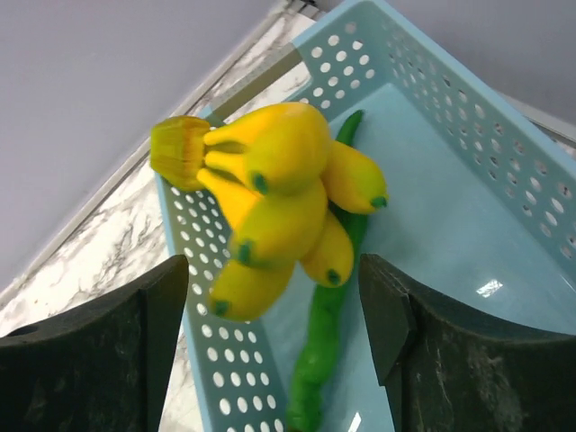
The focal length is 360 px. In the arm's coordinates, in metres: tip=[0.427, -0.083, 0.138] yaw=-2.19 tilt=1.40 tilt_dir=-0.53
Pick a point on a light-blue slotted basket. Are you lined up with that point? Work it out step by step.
Light-blue slotted basket: at (479, 220)
Going straight down, the gripper lands at: (273, 261)
Offset right in the image ≈ 0.087 m
Offset up in the image ≈ 0.050 m
Image right, in the arm's axes = (cos(yaw), sin(yaw)) = (cos(-2.19), sin(-2.19)) = (-0.580, -0.814)
Image up, in the arm's axes = (-sin(yaw), cos(yaw)) = (0.814, -0.580)
Move = offset right · image right + offset up · image up = 0.087 · (-0.580, -0.814) + 0.050 · (0.814, -0.580) = (-0.010, -0.100) m
Target = tip + move = (0.427, -0.083) + (-0.010, -0.100) = (0.417, -0.183) m
Distance to move = √((-0.010)² + (-0.100)²) = 0.100 m
Lined up (within 0.02 m)? 0.100 ≥ 0.02, so no
